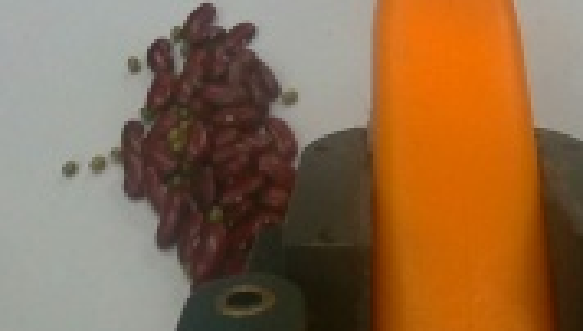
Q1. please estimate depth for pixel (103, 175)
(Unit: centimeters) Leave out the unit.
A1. 23.3

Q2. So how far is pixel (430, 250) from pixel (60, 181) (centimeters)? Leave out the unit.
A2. 17.5

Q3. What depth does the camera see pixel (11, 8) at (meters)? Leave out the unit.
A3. 0.285

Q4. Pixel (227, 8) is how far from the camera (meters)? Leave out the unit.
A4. 0.267

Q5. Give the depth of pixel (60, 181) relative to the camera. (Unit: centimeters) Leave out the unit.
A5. 23.4

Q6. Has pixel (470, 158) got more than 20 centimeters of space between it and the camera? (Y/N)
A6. N

